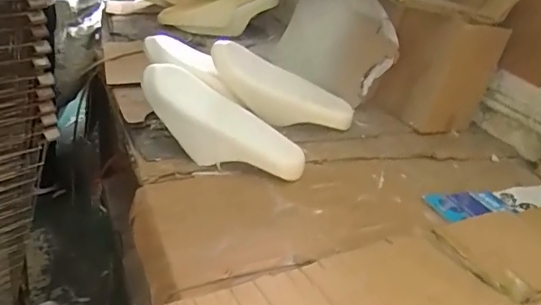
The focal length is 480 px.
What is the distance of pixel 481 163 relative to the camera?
1474 mm

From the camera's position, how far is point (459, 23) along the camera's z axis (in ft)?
4.73

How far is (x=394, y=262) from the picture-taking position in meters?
0.90

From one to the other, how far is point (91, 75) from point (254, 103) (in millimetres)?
600

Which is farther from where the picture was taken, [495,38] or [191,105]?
[495,38]

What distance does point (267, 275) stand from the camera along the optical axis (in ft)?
2.90

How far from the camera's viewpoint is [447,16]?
4.758 feet

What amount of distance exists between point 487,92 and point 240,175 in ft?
3.18

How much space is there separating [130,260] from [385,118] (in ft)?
3.24

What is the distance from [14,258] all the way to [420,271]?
3.029ft

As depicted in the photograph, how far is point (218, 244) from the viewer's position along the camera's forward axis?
0.97 meters

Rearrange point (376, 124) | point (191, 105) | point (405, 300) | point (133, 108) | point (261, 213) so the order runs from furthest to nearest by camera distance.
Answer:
point (376, 124), point (133, 108), point (191, 105), point (261, 213), point (405, 300)

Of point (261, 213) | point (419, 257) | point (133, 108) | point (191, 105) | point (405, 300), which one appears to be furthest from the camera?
point (133, 108)

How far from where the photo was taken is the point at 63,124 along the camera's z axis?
8.390 feet

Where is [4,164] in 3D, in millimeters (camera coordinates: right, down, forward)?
(-521, 23, 947)

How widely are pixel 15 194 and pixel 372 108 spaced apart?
110.2cm

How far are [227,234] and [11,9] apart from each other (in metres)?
0.57

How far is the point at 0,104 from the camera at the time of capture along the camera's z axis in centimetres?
86.6

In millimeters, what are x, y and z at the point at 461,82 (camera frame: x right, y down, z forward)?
(602, -220, 1521)

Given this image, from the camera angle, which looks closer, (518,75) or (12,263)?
(12,263)

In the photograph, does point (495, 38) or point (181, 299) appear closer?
point (181, 299)

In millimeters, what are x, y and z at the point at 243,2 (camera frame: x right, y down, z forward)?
(-119, -658, 2120)

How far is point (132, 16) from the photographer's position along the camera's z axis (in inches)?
85.64
